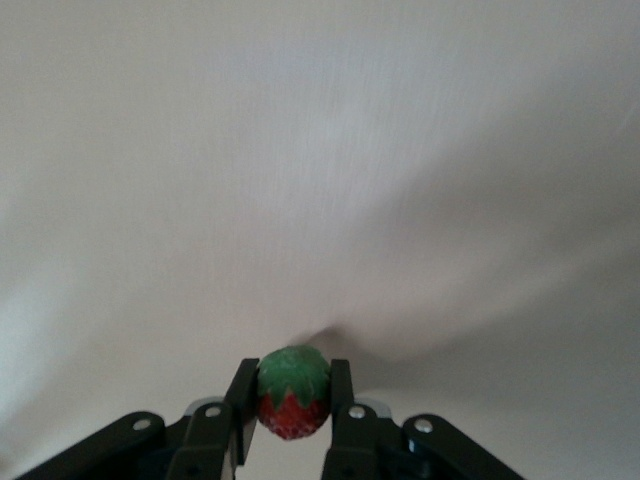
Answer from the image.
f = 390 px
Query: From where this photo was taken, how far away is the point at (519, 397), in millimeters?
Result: Approximately 150mm.
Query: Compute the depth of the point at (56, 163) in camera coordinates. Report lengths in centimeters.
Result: That's 20.9cm.
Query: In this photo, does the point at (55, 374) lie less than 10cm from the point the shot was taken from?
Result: no
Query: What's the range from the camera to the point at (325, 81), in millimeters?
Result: The point at (325, 81) sits about 151mm away.
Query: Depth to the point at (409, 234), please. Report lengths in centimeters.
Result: I'd estimate 15.2cm.
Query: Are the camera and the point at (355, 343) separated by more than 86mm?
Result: yes
